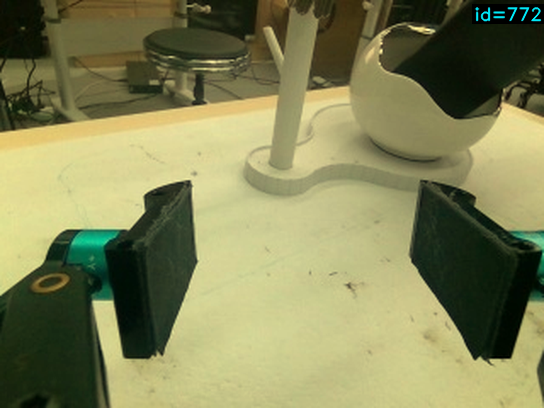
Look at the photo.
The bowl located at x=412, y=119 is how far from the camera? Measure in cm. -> 29.9 centimetres
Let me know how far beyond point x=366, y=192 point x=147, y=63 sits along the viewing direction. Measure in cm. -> 175.2 centimetres
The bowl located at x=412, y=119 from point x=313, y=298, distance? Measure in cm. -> 17.6 centimetres
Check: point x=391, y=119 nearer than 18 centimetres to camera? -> no
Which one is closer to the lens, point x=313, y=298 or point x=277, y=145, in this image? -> point x=313, y=298
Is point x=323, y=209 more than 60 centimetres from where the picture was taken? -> no
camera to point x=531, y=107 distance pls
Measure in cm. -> 287.6 centimetres
